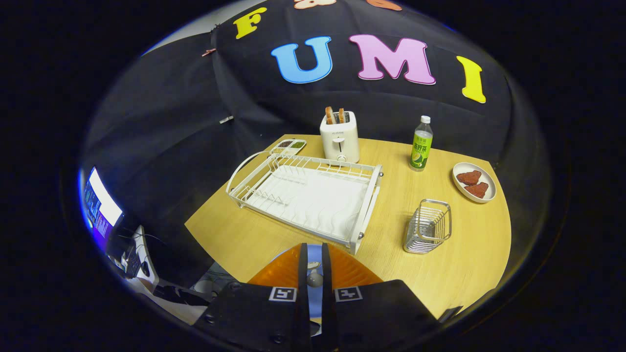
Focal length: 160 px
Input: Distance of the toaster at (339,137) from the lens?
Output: Approx. 0.477 m
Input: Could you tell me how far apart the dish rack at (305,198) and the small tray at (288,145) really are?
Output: Approx. 0.386 m
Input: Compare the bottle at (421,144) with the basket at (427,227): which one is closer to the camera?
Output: The basket
